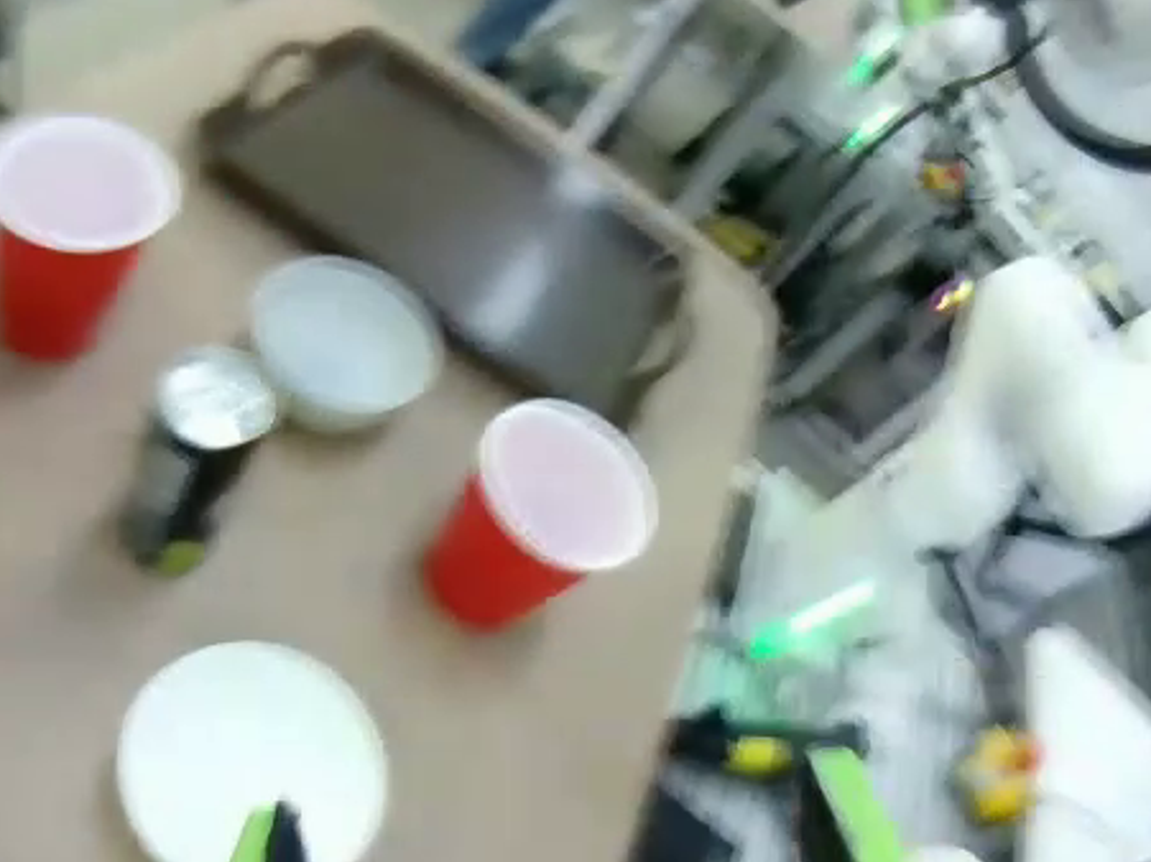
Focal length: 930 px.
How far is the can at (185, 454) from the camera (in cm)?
39.1
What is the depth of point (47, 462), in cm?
43.6
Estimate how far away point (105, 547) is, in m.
0.430
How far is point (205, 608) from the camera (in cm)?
44.0
